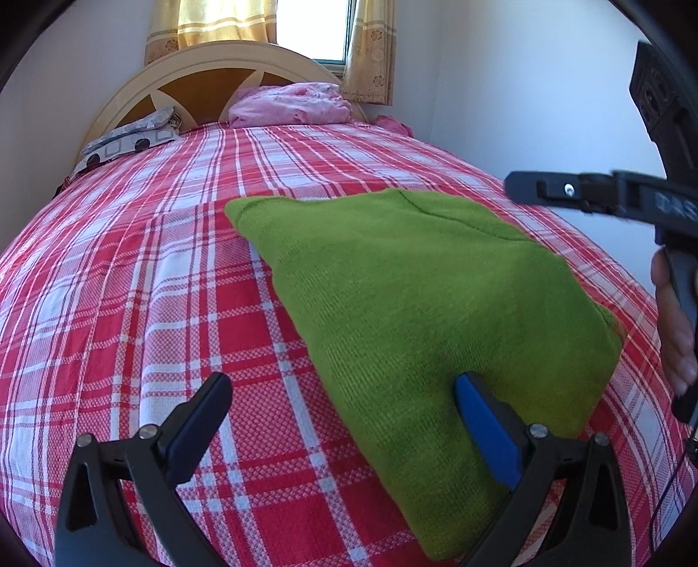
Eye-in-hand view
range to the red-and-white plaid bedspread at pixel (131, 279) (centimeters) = 18.6
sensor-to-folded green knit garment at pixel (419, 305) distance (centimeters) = 12.1
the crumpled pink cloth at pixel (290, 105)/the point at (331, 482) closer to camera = point at (331, 482)
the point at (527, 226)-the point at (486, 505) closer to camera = point at (486, 505)
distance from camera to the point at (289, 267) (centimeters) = 14.9
